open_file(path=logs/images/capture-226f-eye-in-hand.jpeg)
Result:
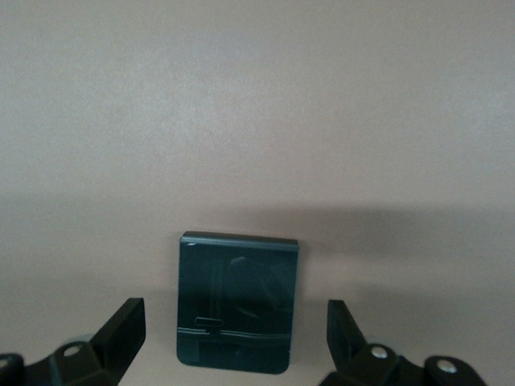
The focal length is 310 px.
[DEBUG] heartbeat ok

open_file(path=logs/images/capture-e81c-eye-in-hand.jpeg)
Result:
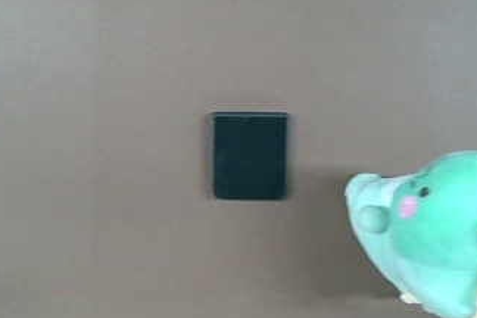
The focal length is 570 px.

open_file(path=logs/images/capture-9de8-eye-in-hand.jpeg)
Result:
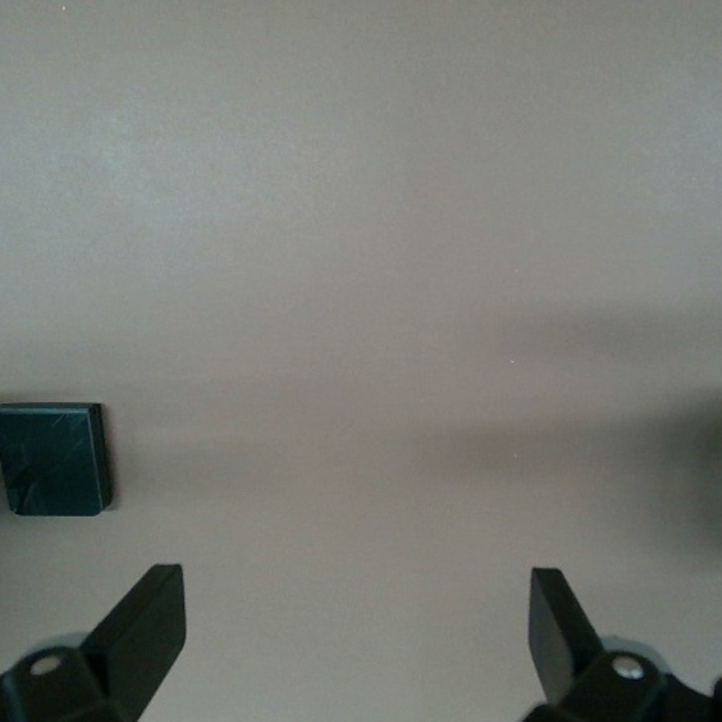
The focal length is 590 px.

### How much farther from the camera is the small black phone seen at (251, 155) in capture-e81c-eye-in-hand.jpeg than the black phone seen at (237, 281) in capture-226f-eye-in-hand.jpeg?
369 millimetres.

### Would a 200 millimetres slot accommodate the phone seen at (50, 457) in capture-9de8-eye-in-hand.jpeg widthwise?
Yep.

